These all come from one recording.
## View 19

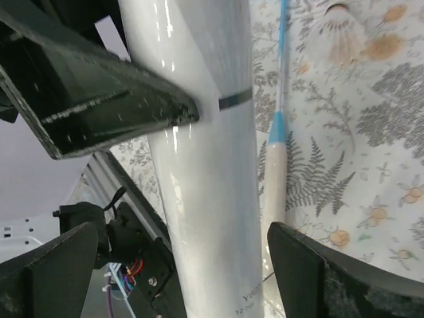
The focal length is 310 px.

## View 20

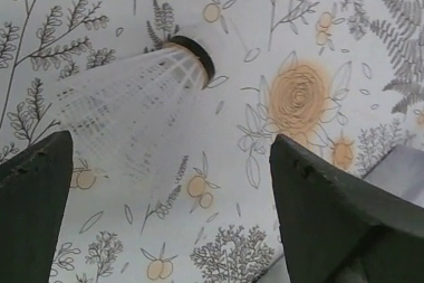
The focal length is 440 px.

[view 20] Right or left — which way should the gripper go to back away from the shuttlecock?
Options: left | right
right
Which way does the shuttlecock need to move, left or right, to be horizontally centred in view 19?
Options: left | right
left
